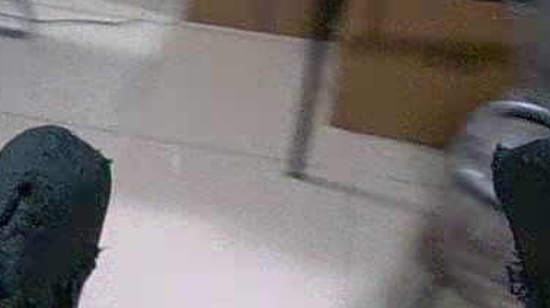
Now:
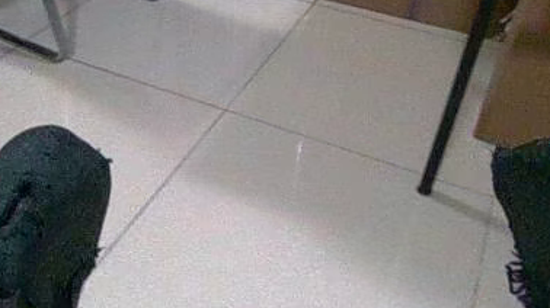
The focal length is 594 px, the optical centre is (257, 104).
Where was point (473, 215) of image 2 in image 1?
[337, 189]
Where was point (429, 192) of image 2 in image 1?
[298, 175]
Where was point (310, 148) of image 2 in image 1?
[195, 155]
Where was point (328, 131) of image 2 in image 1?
[208, 138]
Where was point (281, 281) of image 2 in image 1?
[191, 268]
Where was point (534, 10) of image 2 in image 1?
[359, 20]
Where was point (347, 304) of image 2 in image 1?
[247, 276]
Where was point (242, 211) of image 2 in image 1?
[146, 217]
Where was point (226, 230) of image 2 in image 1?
[135, 235]
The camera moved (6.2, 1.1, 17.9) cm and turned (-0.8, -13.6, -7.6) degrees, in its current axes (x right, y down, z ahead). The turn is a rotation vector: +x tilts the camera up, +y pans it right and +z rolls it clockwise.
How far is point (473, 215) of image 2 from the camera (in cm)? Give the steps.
Match in image 1: (337, 189)
Lens distortion: small
Corrected for the turn = (337, 189) rotated by (0.8, 13.6, 7.6) degrees = (475, 206)
Shift in y = 206 - 215 = -9 px, too small to triangulate
Depth by eye: about 103.7 cm
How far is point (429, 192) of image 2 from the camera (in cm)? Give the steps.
Match in image 1: (298, 175)
Lens distortion: small
Corrected for the turn = (298, 175) rotated by (0.8, 13.6, 7.6) degrees = (434, 184)
Shift in y = 184 - 192 = -8 px, too small to triangulate
Depth by eye: about 107.3 cm
